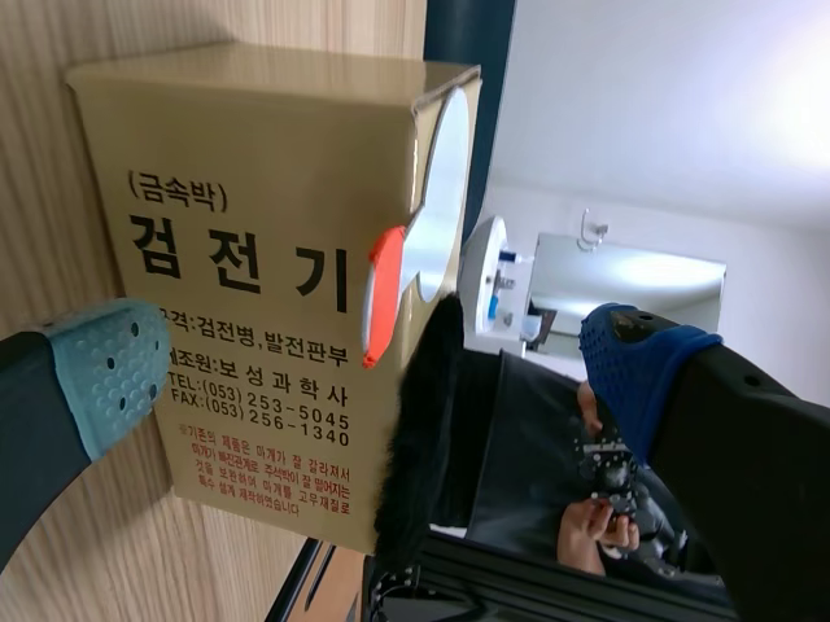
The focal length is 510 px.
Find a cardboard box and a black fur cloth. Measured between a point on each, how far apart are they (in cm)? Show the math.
Cardboard box: at (254, 167), depth ≈ 13.4 cm
Black fur cloth: at (419, 446), depth ≈ 17.1 cm
Gap in the image plane ≈ 9.4 cm
Depth gap = 17.1 - 13.4 = 3.7 cm
Straight-line distance = sqrt(gap in the image plane^2 + depth gap^2) = sqrt(9.4^2 + 3.7^2) = 10.1 cm
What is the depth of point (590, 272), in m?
2.741
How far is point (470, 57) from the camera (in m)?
0.551
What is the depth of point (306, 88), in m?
0.125
